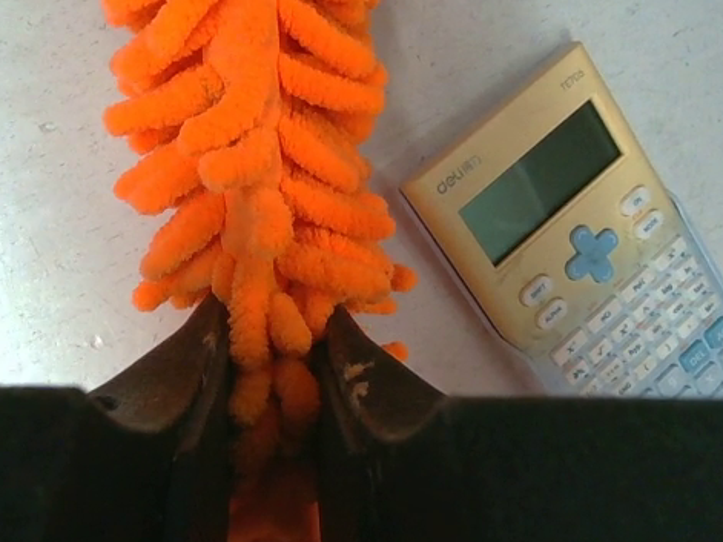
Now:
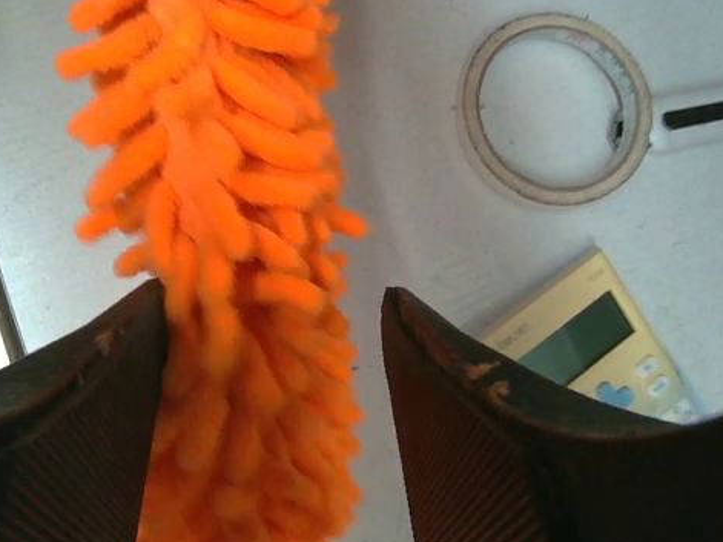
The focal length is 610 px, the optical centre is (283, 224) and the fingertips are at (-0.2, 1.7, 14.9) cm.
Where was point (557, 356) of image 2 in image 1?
[519, 197]
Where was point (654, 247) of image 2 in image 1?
[649, 40]
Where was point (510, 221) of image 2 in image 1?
[454, 11]
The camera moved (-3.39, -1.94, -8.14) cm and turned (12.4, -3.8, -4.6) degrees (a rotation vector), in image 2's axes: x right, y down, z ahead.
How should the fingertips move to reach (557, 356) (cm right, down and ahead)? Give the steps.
Match in image 1: (519, 197)
Lens distortion: small, but the parallax is too slight for a reliable depth
Depth by eye ≈ 26.4 cm
Right of the camera ≈ 12.0 cm
Down from the camera ≈ 5.8 cm
From the fingertips = (right, down, depth) − fingertips = (12.0, 5.8, 26.4) − (-0.2, 1.7, 14.9) = (12.2, 4.1, 11.5) cm
Between the fingers? no
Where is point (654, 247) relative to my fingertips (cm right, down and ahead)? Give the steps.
Match in image 1: (649, 40)
Lens distortion: small
Without the rotation = (649, 40) rotated by (-12.4, 3.8, 4.6) degrees = (700, 204)
Shift in x = 700 − 654 = 46 px
Pixels from centre = 700 − 283 = 417 px
Depth = (focal length × move right − pixels from centre × move ahead) ÷ shift = (610 × (-3.39) − 417 × (-8.14)) ÷ 46 = (-2067.9 − (-3394.38)) ÷ 46 = 1326.48 ÷ 46 = 28.8 cm
Right of the camera = (x − centre x) × depth ÷ focal length = (654 − 283) × 28.8 ÷ 610 = 17.5 cm
Down from the camera = (y − centre y) × depth ÷ focal length = (247 − 224) × 28.8 ÷ 610 = 1.1 cm
From the fingertips = (right, down, depth) − fingertips = (17.5, 1.1, 28.8) − (-0.2, 1.7, 14.9) = (17.7, -0.6, 13.9) cm
Between the fingers? no
